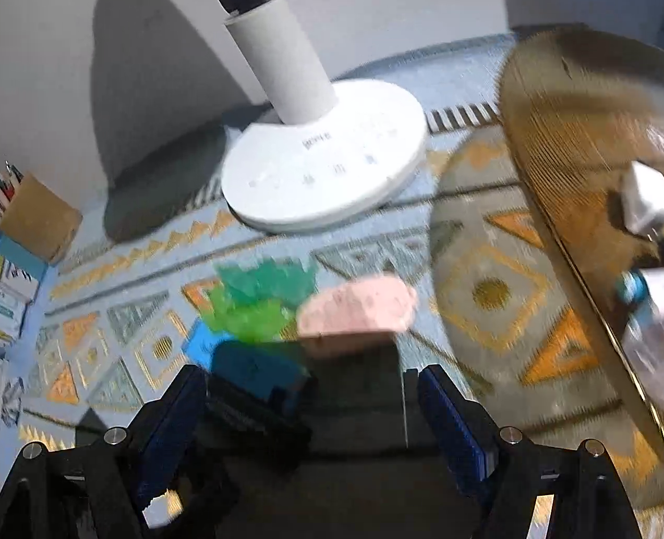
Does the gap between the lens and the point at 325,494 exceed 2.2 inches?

yes

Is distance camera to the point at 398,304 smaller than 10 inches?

yes

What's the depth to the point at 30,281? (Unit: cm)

~32.9 centimetres

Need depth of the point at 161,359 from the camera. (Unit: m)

~0.183 metres

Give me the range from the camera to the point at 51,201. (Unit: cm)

~31.8 centimetres

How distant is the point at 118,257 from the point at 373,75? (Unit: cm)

~29.7 centimetres

